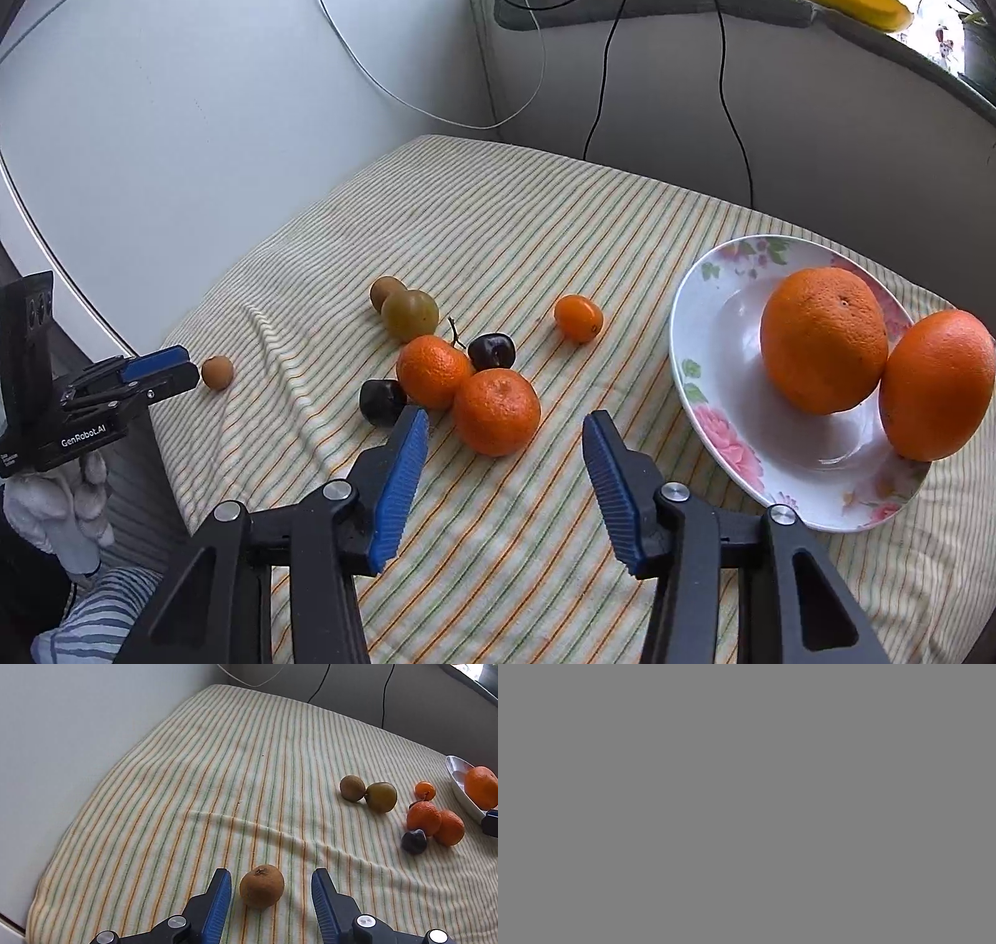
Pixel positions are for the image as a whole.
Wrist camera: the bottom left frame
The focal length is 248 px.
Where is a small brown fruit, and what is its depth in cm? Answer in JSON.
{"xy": [261, 886], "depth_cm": 13.5}
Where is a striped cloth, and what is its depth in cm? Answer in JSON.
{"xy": [196, 786], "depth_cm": 21.2}
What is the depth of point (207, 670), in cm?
37.8
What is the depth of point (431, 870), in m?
0.19
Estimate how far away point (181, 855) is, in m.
0.16
